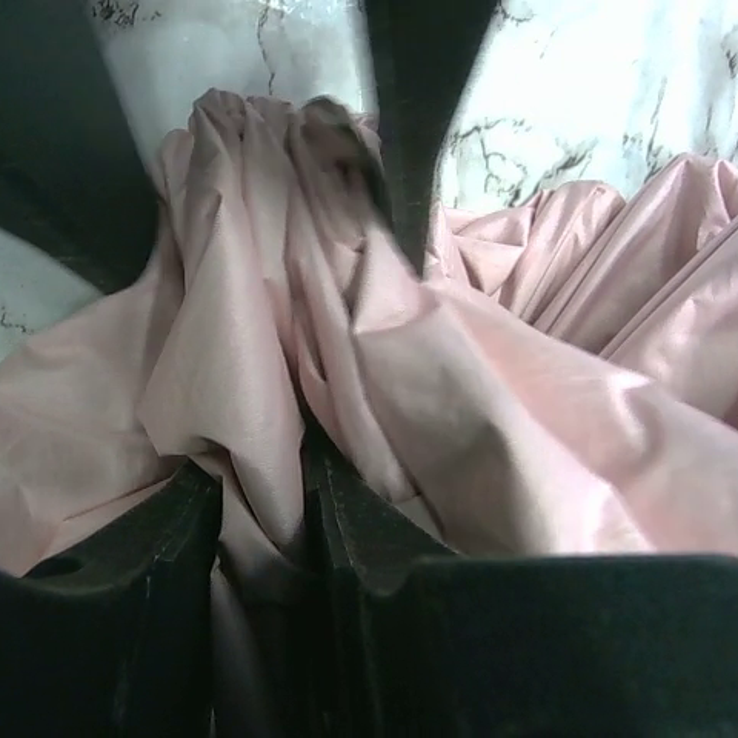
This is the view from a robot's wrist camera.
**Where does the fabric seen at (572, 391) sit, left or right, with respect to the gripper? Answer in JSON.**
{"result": "right"}

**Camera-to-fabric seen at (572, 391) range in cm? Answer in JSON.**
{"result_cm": 10.9}

